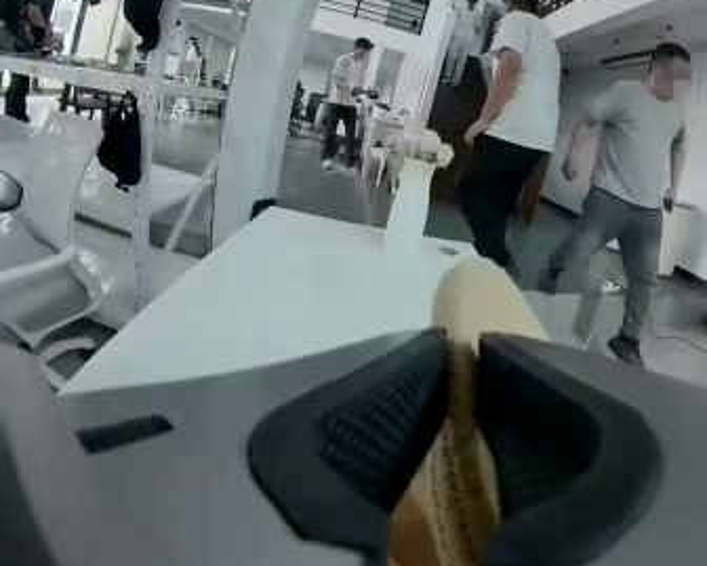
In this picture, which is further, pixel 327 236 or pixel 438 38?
pixel 438 38

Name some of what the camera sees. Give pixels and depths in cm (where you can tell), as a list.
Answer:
- table (266, 280): 58.3 cm
- lid (449, 489)

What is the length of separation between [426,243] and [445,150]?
288mm

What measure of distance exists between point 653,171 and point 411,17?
5947 mm

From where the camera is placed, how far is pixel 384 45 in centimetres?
497.9

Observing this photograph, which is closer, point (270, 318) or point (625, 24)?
point (270, 318)

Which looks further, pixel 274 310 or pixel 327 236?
pixel 327 236

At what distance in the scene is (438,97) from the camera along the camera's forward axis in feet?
8.94

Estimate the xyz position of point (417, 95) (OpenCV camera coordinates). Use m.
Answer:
(0.591, -1.962, 2.930)

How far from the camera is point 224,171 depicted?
1346mm

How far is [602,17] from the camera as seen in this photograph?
5.136ft

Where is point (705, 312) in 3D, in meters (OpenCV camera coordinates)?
(2.873, 0.537, 1.724)

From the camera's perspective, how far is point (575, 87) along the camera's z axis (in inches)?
126.83

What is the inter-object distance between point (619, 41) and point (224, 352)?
4334 millimetres

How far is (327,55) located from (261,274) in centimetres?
603.9

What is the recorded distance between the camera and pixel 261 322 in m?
0.49

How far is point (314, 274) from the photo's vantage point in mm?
629

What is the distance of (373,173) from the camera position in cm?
347.8
